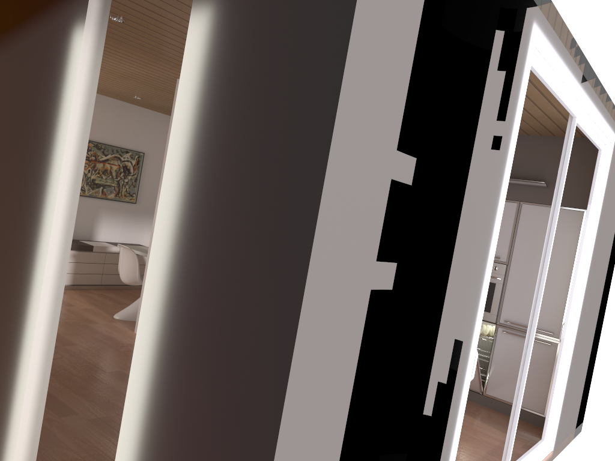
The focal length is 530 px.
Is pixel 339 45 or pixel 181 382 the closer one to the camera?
pixel 339 45

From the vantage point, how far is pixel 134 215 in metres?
8.31

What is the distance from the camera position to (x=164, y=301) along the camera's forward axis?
1796 millimetres

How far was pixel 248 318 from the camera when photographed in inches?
61.0

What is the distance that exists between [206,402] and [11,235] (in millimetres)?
1525

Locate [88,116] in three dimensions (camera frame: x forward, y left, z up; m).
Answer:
(2.36, 0.97, 0.50)

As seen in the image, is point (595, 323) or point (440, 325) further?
point (595, 323)

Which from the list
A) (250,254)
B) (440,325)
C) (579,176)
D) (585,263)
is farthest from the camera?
(579,176)

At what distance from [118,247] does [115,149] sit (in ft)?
6.34

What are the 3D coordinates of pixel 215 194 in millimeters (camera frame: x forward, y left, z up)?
(1682, 289, 113)

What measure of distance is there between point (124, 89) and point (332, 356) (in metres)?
6.10

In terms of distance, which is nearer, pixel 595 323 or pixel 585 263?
pixel 585 263

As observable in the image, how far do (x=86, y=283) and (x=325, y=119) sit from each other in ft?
21.9

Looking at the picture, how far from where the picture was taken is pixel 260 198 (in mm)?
1559

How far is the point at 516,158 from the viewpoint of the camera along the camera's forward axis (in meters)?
5.25

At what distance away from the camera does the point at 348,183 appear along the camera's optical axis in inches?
59.4

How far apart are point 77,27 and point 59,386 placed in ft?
8.87

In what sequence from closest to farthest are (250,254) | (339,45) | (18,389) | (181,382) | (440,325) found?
(339,45), (250,254), (181,382), (440,325), (18,389)

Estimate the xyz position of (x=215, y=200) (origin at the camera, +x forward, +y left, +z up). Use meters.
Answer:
(1.68, 0.29, 0.10)

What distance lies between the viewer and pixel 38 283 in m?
2.34

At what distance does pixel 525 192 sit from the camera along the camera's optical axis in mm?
5172

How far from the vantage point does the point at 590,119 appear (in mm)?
3653

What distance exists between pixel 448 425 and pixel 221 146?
5.42 ft
